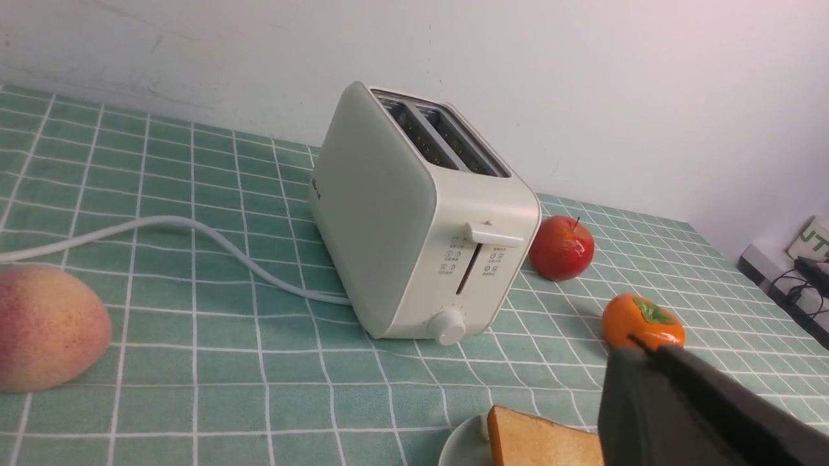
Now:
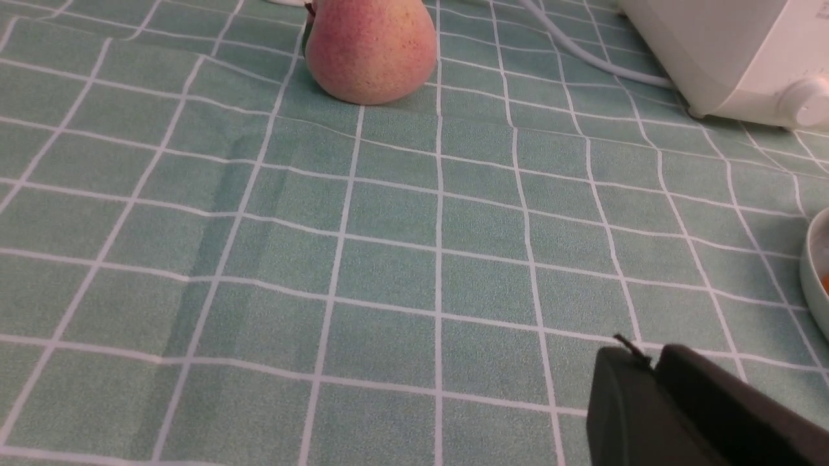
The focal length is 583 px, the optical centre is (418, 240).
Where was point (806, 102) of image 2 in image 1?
[445, 330]
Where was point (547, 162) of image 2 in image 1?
[227, 420]
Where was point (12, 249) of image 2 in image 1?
out of view
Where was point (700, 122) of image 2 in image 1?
[374, 342]
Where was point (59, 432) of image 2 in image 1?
out of view
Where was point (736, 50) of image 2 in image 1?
[391, 290]
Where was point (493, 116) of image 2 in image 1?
[178, 372]
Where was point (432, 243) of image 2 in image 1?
out of view
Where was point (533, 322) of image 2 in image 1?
out of view
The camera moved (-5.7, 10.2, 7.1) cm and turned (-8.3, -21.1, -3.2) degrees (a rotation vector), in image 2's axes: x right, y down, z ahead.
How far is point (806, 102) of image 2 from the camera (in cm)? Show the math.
In image 1: (445, 330)
Lens distortion: small
Without the rotation = (445, 330) rotated by (8.3, 21.1, 3.2) degrees = (670, 256)
Parallax in y = 256 - 102 = 154 px
Pixels from centre = 256 - 240 = 16 px
Depth = (focal length × move down - pixels from centre × move ahead) / parallax = (583 × 10.2 - 16 × 7.1) / 154 = (5946.6 - 113.6) / 154 = 5833 / 154 = 37.9 cm
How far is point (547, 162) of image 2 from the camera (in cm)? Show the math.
In image 1: (227, 420)
Lens distortion: small
Without the rotation = (227, 420) rotated by (8.3, 21.1, 3.2) degrees = (444, 319)
Parallax in y = 319 - 162 = 157 px
Pixels from centre = 319 - 240 = 79 px
Depth = (focal length × move down - pixels from centre × move ahead) / parallax = (583 × 10.2 - 79 × 7.1) / 157 = (5946.6 - 560.9) / 157 = 5385.7 / 157 = 34.3 cm
